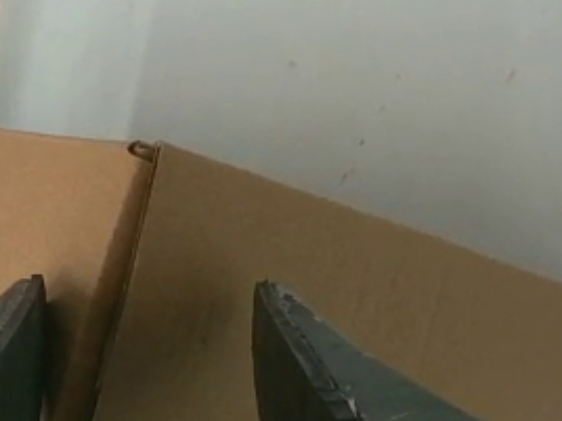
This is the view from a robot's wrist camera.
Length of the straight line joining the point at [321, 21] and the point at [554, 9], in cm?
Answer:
10.7
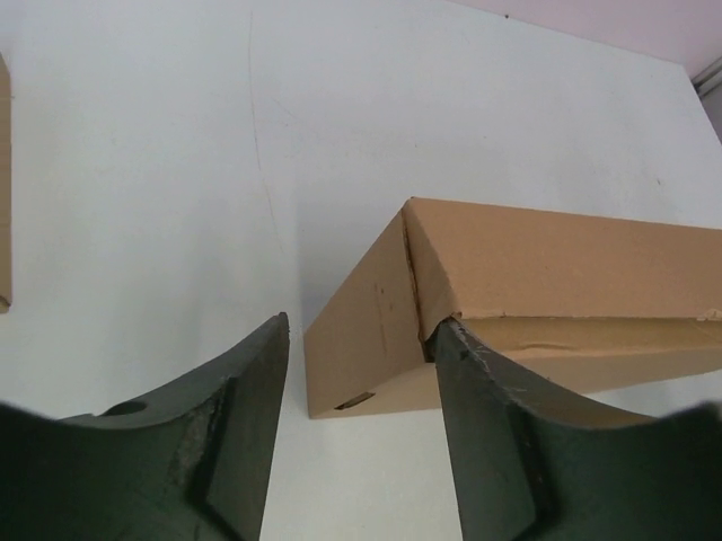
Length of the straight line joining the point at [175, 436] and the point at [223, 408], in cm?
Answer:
2.1
